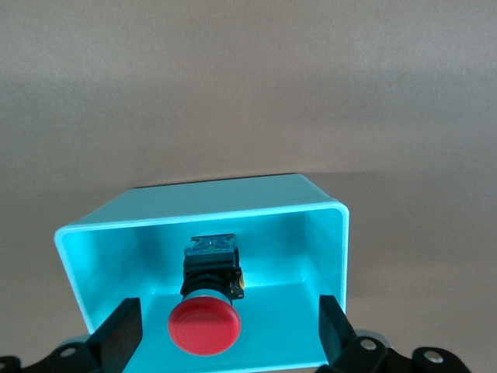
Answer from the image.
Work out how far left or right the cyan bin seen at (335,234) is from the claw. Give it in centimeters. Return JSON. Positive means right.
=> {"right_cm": 5.6}
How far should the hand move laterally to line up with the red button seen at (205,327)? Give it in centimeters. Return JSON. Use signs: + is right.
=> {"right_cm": -1.4}
